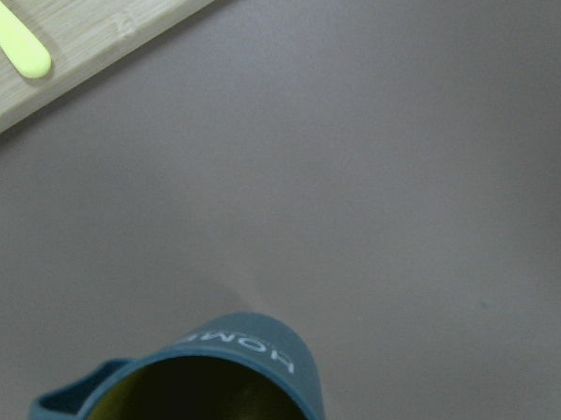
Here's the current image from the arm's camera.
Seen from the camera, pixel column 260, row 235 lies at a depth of 0.29 meters.
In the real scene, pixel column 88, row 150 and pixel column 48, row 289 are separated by 0.10 meters, point to point.
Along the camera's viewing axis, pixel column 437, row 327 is 0.28 meters out.
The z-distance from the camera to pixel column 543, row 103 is 0.29 meters.
